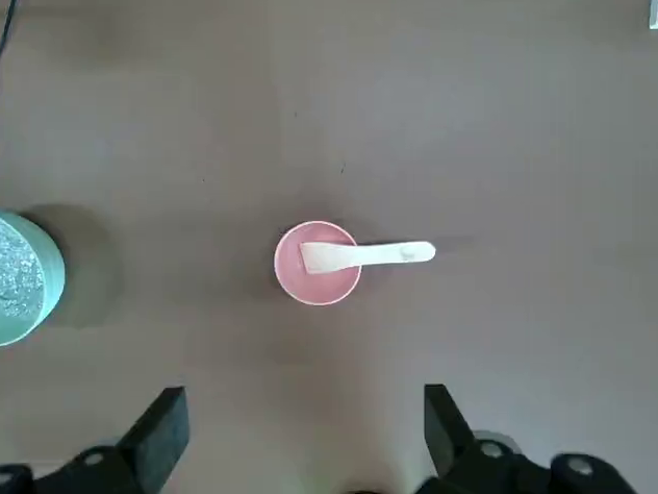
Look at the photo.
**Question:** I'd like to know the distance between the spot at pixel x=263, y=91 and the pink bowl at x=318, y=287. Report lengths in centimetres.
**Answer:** 28.8 cm.

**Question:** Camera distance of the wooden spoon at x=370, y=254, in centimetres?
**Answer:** 53.4 cm.

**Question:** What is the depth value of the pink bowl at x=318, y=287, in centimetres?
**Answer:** 58.9 cm.

